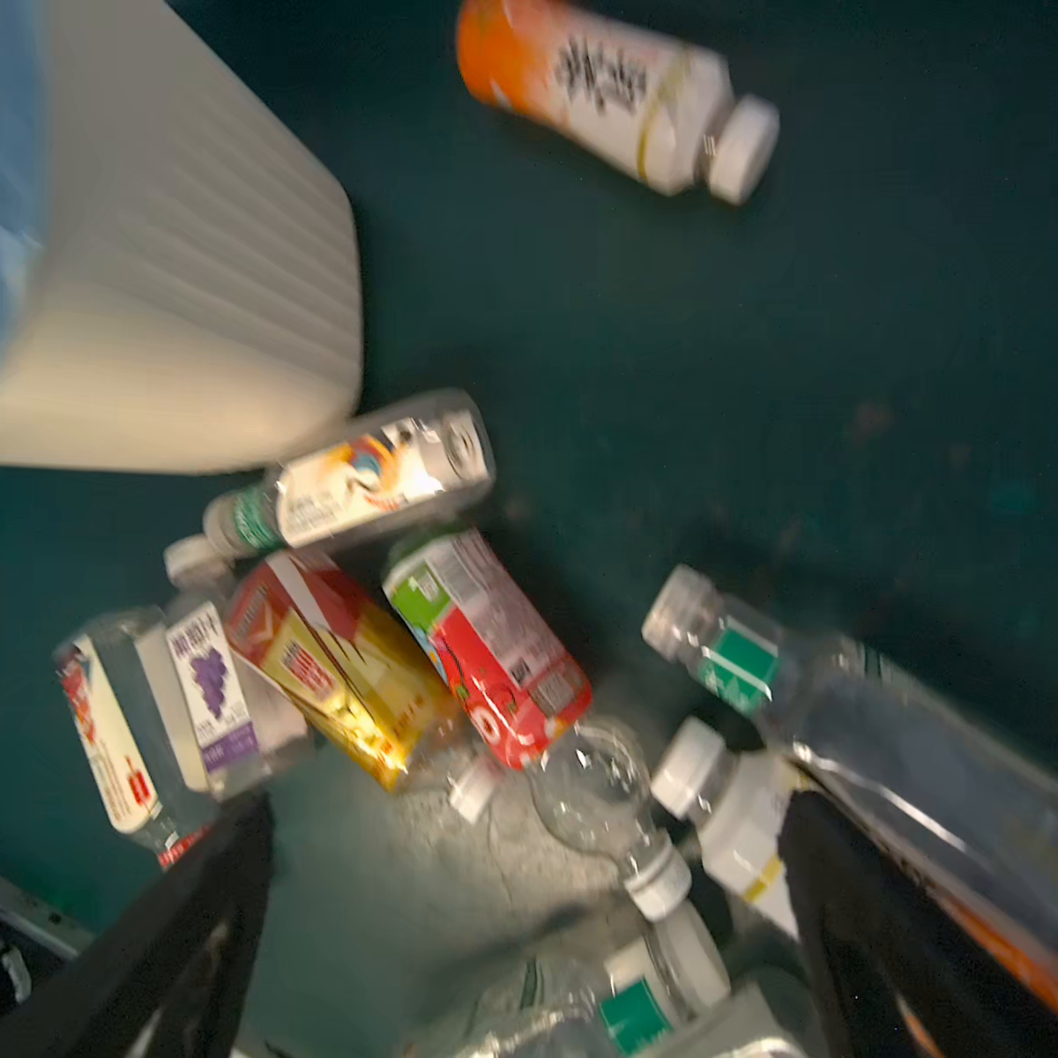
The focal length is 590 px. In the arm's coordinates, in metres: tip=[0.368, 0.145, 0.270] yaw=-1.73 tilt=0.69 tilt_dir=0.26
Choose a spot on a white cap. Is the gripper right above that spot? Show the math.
White cap: pixel (745, 141)
Where the gripper would land: (660, 677)
Gap right in the image ≈ 0.055 m
Gap up in the image ≈ 0.250 m
Image right, in the arm's axes = (cos(yaw), sin(yaw)) = (cos(-1.73), sin(-1.73)) = (-0.159, -0.987)
Image up, in the arm's axes = (-sin(yaw), cos(yaw)) = (0.987, -0.159)
Move = gap right × image right + gap up × image up = 0.055 × (-0.159, -0.987) + 0.250 × (0.987, -0.159) = (0.238, -0.094) m
New position = tip + move = (0.368, 0.145) + (0.238, -0.094) = (0.606, 0.051) m
Length of the move = √(0.238² + (-0.094)²) = 0.256 m
Lined up (within 0.02 m)? 0.256 ≥ 0.02, so no
